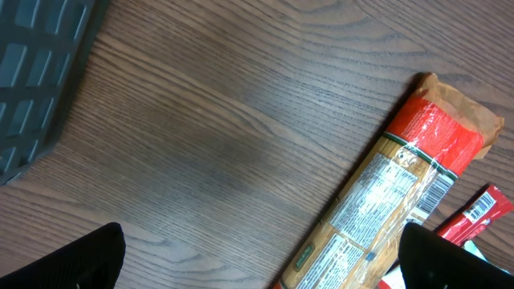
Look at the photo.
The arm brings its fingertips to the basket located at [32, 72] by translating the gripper 142 mm left, 42 mm up and 96 mm forward.
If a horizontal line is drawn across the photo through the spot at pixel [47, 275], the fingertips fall above it.
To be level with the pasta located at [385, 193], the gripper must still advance 120 mm.
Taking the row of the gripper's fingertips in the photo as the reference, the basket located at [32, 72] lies above it.
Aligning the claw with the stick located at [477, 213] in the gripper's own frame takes 226 mm right and 107 mm down.
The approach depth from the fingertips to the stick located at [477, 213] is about 137 mm.
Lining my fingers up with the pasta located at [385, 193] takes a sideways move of 115 mm right.
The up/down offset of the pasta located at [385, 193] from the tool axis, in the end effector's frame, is 69 mm down.
